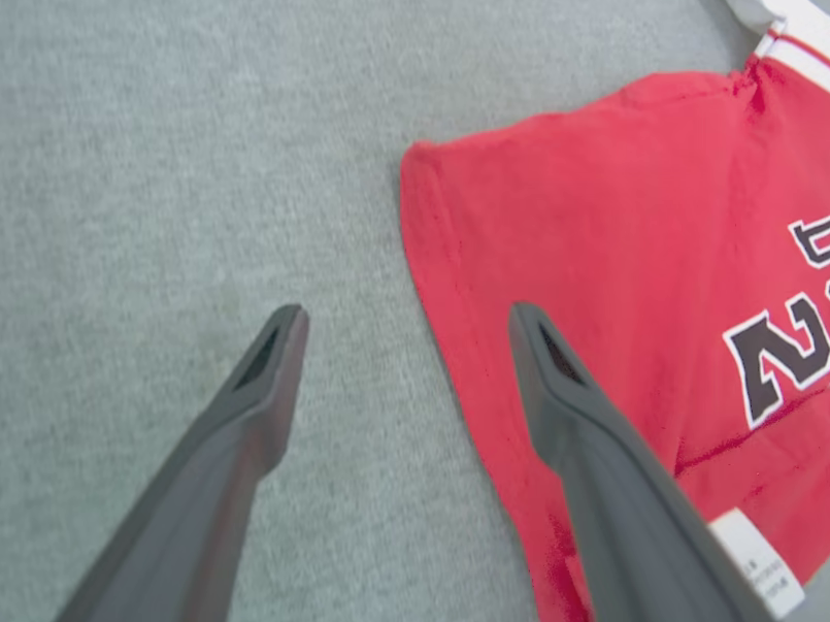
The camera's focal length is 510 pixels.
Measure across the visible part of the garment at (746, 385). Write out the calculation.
True size ≈ 19.5 cm
Edges: (609, 96), (827, 555)
Size in pixels = √((827 - 609)² + (555 - 96)²) = 508 px
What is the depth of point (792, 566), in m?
0.170
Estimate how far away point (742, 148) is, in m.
0.236
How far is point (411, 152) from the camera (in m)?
0.168
